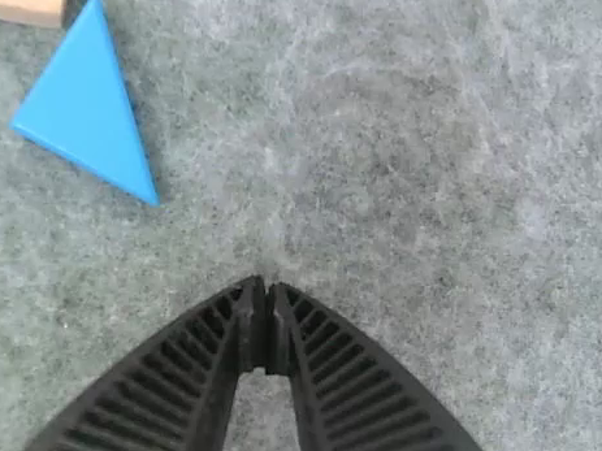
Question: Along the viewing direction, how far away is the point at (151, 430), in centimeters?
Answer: 9.1 centimeters.

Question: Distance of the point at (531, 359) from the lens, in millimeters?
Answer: 178 millimeters.

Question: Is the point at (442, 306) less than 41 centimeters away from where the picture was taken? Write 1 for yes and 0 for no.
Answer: 1

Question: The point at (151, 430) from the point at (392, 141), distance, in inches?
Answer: 4.1 inches.

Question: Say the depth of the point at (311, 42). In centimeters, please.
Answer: 15.8 centimeters.

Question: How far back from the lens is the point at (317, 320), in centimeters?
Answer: 12.1 centimeters.

